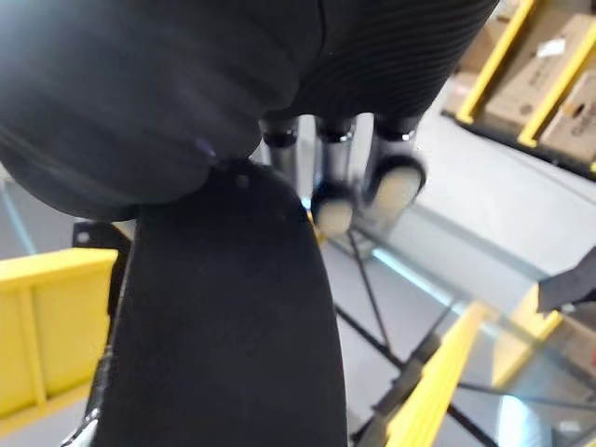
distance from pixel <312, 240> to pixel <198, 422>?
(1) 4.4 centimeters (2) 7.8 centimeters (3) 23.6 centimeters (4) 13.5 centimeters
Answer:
1
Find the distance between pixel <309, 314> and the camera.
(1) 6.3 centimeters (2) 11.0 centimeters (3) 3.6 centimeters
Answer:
1
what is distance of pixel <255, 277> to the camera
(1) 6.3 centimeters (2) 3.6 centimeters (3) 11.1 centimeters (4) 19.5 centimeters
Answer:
1
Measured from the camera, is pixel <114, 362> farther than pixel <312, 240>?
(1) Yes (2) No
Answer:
2
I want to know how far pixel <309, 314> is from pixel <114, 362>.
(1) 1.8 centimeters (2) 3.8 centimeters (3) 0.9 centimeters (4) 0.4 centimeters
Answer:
2
